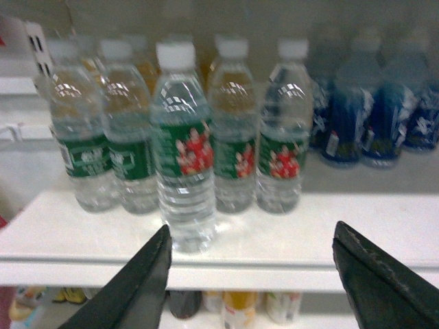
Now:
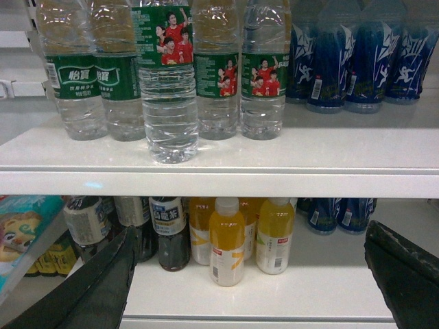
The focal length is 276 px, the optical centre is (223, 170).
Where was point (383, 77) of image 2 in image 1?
[401, 135]
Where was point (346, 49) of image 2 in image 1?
[365, 109]
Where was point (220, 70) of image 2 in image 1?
[238, 154]
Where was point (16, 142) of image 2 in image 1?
[28, 215]
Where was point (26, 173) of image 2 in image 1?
[41, 263]
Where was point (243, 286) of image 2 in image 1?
out of view
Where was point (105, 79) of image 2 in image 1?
[119, 161]
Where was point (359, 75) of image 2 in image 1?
[376, 132]
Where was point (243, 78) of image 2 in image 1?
[261, 157]
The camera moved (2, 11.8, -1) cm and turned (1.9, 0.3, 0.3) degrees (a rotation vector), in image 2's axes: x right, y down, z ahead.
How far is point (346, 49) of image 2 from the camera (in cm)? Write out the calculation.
Match in image 1: (365, 109)
Lens distortion: small
Corrected for the turn = (365, 109) rotated by (-1.9, -0.3, -0.3) degrees = (362, 118)
Shift in y = 118 - 49 = 69 px
Pixels from centre = 118 - 170 = -52 px
Depth = (focal length * move down - pixels from centre * move ahead) / shift = (276 * 11.8 - (-52) * (-1)) / 69 = (3256.8 - 52) / 69 = 3204.8 / 69 = 46.4 cm
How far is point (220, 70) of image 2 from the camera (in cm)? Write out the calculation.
Match in image 1: (238, 154)
Lens distortion: small
Corrected for the turn = (238, 154) rotated by (-1.9, -0.3, -0.3) degrees = (236, 163)
Shift in y = 163 - 70 = 93 px
Pixels from centre = 163 - 170 = -7 px
Depth = (focal length * move down - pixels from centre * move ahead) / shift = (276 * 11.8 - (-7) * (-1)) / 93 = (3256.8 - 7) / 93 = 3249.8 / 93 = 34.9 cm
